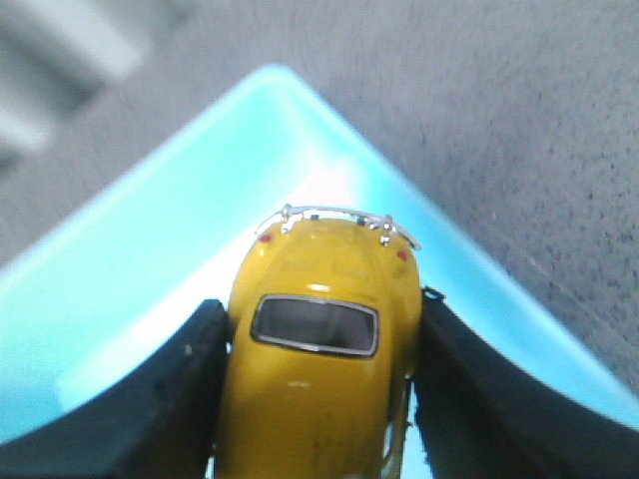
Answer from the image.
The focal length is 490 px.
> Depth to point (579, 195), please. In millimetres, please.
274 millimetres
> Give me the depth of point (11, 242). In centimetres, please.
36.6 centimetres
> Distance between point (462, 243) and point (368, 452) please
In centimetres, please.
13.7 centimetres
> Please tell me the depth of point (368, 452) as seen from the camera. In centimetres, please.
8.3 centimetres
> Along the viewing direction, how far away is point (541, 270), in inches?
10.5 inches
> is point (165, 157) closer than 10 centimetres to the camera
no
